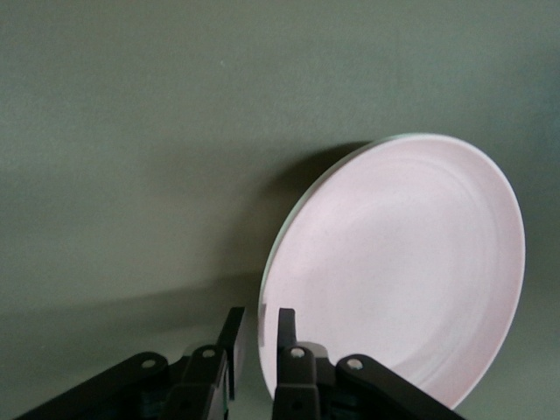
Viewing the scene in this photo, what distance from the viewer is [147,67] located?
0.525 feet

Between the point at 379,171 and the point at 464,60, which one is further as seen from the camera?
the point at 464,60

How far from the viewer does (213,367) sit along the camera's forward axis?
113 millimetres

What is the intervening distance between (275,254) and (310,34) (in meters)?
0.119

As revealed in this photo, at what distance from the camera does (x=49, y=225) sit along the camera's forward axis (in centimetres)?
15.9

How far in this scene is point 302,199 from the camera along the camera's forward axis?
6.90 inches

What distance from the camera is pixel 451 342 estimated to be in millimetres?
238

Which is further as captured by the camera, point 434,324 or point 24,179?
point 434,324

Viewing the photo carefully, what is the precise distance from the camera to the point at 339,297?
0.205 meters

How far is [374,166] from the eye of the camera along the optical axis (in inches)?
7.40

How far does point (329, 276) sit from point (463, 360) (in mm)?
126

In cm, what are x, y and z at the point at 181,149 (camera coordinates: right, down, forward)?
(-5.1, -3.3, 17.2)

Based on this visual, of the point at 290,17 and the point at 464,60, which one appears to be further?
the point at 464,60

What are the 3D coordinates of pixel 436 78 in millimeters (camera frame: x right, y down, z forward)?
(97, -86, 213)

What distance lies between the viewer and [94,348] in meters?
0.176

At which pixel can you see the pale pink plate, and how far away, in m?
(394, 272), 0.216 m

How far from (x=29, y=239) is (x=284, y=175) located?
129mm

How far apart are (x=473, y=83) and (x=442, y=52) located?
0.032 m
